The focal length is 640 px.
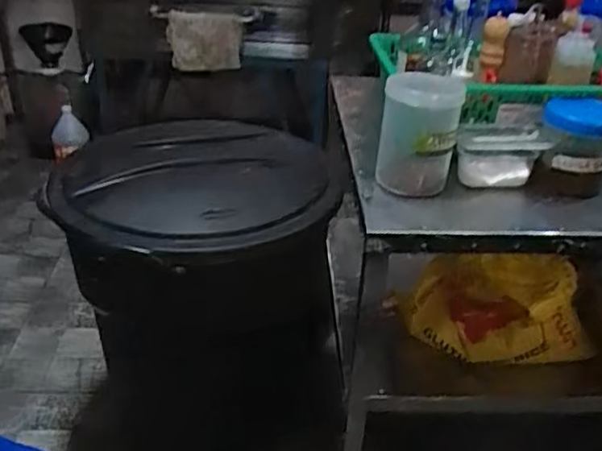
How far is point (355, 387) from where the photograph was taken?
57.98 inches

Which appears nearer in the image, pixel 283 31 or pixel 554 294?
pixel 554 294

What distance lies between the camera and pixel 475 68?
1.27 meters

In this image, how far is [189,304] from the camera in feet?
4.00

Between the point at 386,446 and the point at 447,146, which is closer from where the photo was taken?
the point at 447,146

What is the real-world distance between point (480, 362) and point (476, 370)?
2.0cm

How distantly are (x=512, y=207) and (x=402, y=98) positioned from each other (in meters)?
0.30

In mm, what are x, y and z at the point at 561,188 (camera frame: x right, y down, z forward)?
(471, -66, 1159)

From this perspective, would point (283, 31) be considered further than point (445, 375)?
Yes

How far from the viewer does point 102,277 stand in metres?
1.12

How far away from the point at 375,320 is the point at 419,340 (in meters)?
0.11

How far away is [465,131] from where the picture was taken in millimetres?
1131

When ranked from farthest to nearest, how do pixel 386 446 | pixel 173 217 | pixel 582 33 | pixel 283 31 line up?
pixel 283 31 → pixel 386 446 → pixel 582 33 → pixel 173 217

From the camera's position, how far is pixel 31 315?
210.9 cm

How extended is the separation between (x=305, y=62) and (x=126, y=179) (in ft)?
5.58

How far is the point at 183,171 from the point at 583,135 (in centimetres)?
72.4

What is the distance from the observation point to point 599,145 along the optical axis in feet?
3.72

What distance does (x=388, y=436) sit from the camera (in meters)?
1.36

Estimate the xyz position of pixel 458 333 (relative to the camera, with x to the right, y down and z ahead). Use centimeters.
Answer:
(33.8, 23.2, 138.1)

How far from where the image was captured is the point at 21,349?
1.98 metres

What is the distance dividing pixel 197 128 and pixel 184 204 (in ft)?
0.91

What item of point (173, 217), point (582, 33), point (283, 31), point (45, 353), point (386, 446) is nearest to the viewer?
point (173, 217)

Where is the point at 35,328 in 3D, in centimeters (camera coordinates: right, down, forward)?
(-84.4, 32.9, 203.7)
